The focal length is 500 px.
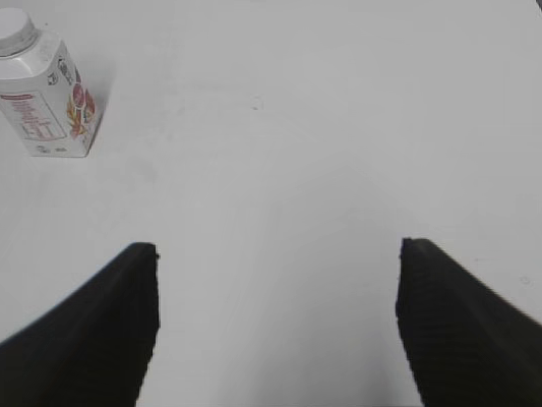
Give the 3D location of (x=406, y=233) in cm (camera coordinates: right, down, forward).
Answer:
(10.6, 2.3, 39.2)

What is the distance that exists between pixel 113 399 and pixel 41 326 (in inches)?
0.82

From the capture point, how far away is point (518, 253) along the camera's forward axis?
1.238ft

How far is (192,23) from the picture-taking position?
0.554 meters

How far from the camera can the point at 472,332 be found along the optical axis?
8.2cm

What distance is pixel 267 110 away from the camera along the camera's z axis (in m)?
0.473

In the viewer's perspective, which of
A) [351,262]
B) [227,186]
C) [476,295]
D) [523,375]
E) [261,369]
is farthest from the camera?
[227,186]

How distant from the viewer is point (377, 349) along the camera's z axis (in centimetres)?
34.5

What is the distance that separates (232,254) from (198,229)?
0.037m

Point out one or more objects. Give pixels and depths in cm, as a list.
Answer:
- cap (3,31): 35.9 cm

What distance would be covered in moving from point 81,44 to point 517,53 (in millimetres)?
460

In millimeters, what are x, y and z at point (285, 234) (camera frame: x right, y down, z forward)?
(11, 25, 397)

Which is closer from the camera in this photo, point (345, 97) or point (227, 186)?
point (227, 186)

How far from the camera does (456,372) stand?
0.090 metres

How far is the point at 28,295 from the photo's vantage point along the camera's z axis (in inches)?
14.96

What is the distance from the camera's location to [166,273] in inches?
15.13

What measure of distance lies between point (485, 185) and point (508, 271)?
0.253ft

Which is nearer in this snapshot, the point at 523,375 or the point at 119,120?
the point at 523,375
